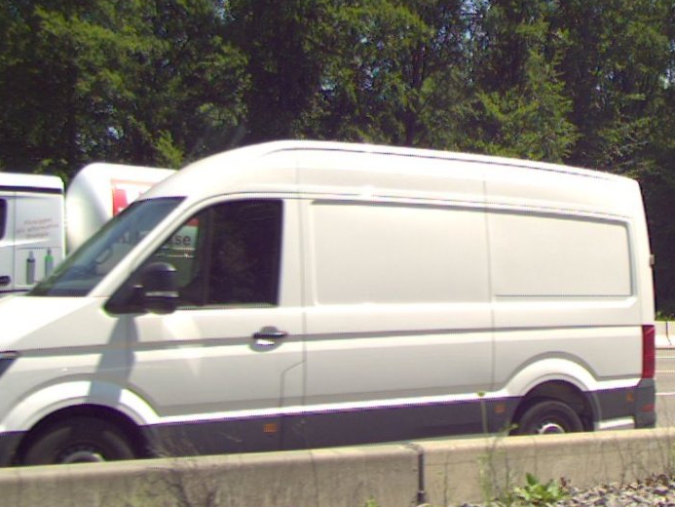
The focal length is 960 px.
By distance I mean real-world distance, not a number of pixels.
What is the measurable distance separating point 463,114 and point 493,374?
2424 inches

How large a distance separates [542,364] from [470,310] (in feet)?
2.66

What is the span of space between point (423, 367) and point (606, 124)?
242ft

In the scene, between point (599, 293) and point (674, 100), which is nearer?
point (599, 293)

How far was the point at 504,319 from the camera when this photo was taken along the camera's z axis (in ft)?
24.1

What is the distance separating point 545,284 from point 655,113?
2786 inches

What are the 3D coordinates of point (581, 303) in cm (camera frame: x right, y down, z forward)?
(202, 39, 773)

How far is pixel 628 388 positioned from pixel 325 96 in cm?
4783

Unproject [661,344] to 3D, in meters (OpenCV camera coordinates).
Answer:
(2.83, 0.75, 8.08)

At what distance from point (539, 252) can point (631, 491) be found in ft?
12.3

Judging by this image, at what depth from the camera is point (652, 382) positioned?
317 inches

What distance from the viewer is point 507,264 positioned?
7537 millimetres

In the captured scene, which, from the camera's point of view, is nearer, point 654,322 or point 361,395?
point 361,395

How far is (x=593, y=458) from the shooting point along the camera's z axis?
4.58 meters

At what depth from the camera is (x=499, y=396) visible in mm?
7273

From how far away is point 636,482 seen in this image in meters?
4.34

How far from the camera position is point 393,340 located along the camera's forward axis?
695cm

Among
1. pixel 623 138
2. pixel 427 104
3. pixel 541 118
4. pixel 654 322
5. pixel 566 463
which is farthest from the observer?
pixel 623 138

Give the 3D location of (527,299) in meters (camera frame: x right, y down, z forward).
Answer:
(1.53, 0.36, 7.52)

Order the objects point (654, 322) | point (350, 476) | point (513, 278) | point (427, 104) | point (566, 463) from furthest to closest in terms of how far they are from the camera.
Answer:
1. point (427, 104)
2. point (654, 322)
3. point (513, 278)
4. point (566, 463)
5. point (350, 476)

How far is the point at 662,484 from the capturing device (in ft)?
14.3

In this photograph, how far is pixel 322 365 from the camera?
6723 mm

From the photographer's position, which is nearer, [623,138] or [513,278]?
[513,278]
